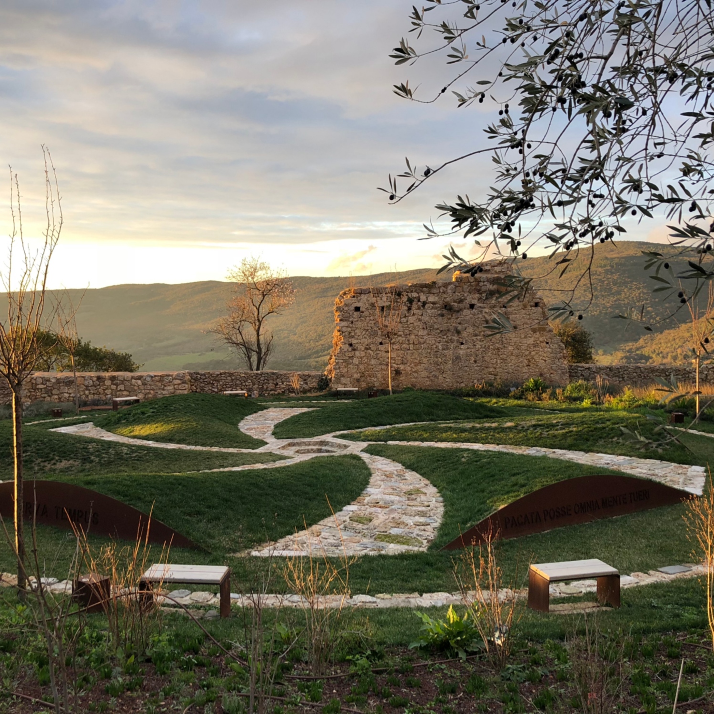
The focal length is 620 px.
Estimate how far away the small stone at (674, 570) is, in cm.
612.5
